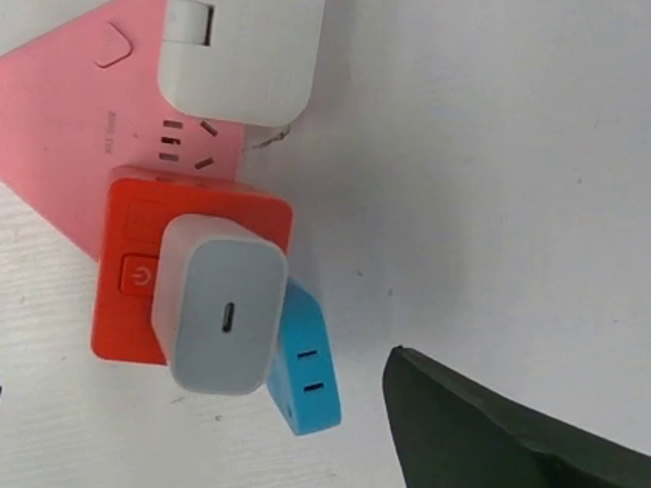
Tell me how far into the scene pixel (557, 48) sits, measured from the camera.
304 millimetres
Report the depth value at pixel (206, 439).
307 millimetres
Distance of pixel (517, 336) from the lens?
319 millimetres
depth of pixel (554, 59)
305 millimetres
So how far away from us is pixel (622, 296) in this picture?
322 millimetres
i need the depth for pixel (19, 216)
283 millimetres
Find the depth of pixel (379, 248).
305 millimetres
Tell me the distance between pixel (19, 216) and pixel (517, 336).
232 millimetres
